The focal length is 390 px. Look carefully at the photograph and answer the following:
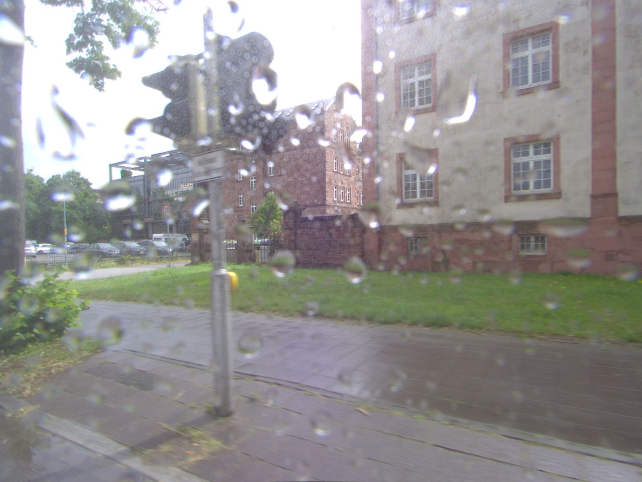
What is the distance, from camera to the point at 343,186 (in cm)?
5609

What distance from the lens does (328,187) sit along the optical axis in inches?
2074

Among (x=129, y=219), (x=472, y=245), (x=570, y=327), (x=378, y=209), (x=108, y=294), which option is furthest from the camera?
(x=129, y=219)

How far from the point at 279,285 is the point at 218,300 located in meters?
1.88

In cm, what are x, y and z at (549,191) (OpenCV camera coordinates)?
(732, -152, 1282)

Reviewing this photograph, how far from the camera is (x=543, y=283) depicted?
9.62 m

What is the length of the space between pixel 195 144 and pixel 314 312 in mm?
4330

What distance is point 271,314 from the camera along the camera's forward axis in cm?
709

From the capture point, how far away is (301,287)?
938 cm

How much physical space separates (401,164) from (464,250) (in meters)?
3.91

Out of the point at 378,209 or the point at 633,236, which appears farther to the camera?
the point at 378,209

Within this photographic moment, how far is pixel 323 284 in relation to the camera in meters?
9.89

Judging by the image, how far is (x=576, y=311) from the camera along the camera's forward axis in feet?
20.1

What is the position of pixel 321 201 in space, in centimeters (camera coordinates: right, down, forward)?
(6, -506, 5261)

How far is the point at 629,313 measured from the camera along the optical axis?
5871mm

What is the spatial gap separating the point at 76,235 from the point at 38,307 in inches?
2933

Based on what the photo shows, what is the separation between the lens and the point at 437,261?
14434 millimetres

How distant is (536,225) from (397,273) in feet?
15.2

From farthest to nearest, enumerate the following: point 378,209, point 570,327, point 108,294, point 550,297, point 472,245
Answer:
point 378,209
point 472,245
point 108,294
point 550,297
point 570,327

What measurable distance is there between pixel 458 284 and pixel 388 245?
586 cm

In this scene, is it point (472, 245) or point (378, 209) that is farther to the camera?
point (378, 209)

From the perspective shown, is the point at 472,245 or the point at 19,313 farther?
the point at 472,245

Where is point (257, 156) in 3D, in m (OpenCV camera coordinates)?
(-0.59, -0.75, 3.66)
